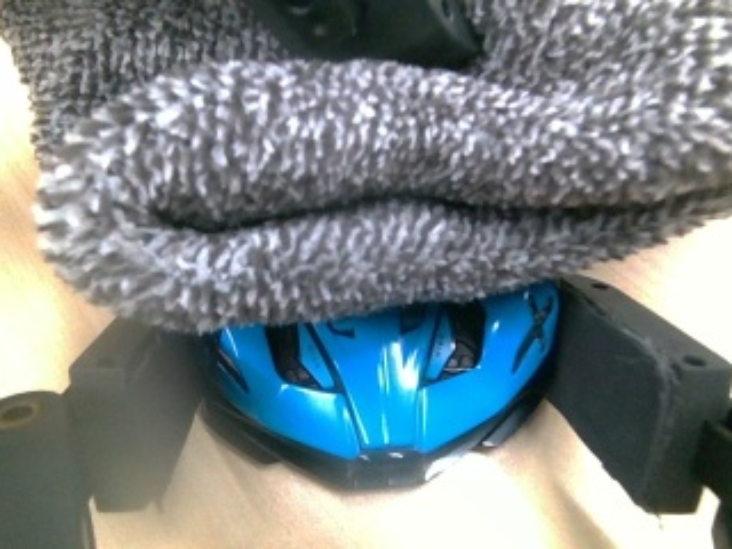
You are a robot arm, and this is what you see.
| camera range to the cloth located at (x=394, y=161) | 5 centimeters |
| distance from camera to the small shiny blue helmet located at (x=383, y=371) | 9 centimeters |
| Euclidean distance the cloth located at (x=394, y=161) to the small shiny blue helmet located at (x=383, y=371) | 4 centimeters |
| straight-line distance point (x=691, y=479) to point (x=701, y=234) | 8 centimeters |
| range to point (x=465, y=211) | 6 centimeters |
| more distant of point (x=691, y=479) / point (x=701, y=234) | Point (x=701, y=234) |
